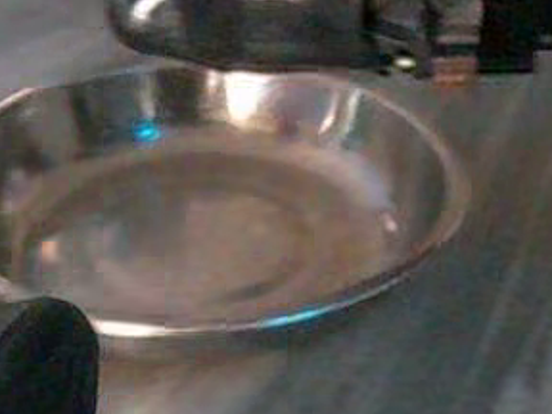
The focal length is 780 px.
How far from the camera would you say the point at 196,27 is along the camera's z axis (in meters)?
0.189

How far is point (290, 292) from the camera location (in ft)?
0.748

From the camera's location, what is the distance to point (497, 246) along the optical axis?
0.257m

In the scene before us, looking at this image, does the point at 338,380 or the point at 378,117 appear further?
the point at 378,117

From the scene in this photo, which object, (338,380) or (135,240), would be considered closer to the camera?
(338,380)

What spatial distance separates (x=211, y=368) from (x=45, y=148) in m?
0.105

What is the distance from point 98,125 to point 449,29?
0.471 ft

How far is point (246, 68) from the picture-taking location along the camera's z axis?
0.195m

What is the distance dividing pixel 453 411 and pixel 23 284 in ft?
0.411

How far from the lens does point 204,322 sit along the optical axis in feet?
0.565

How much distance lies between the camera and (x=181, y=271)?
0.237m

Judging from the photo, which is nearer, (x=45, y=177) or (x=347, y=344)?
(x=347, y=344)

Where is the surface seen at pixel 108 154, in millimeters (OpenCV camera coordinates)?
(-58, -18, 275)

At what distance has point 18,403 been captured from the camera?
74mm

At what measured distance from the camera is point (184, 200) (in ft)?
0.867

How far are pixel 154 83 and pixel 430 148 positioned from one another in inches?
4.01

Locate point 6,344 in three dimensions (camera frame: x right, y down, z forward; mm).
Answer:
(-28, 14, 81)

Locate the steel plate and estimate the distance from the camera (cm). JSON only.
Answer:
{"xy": [196, 209], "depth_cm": 26.1}
